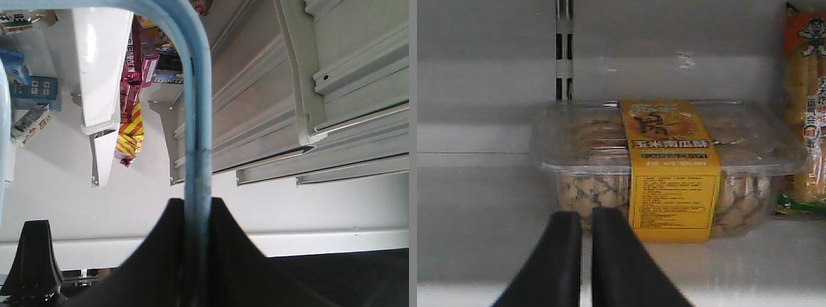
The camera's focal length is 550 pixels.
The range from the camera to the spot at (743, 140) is 50.8 centimeters.
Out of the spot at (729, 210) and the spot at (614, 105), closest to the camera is the spot at (729, 210).
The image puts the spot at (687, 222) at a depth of 48.8 centimeters.
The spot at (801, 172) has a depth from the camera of 54.9 centimeters.
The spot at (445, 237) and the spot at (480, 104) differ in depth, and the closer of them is the spot at (445, 237).
